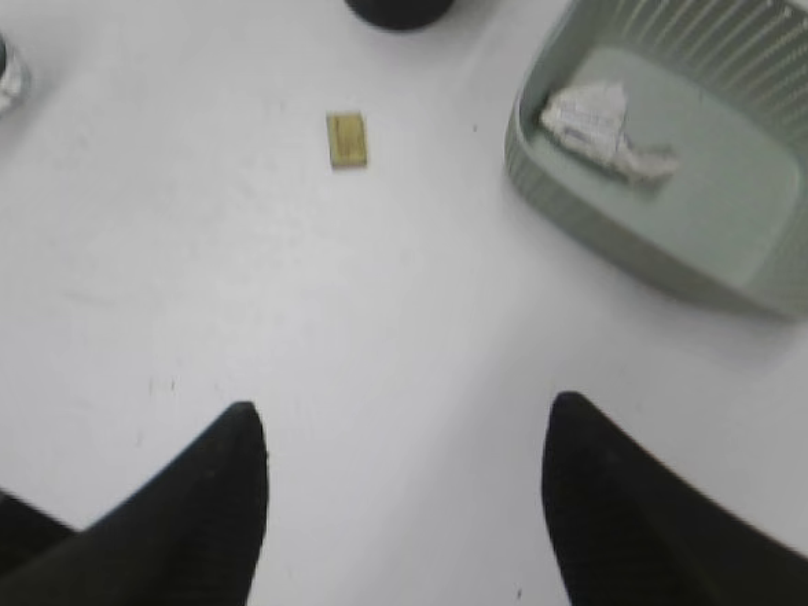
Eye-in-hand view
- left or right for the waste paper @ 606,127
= right
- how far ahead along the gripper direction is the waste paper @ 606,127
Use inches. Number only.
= 12
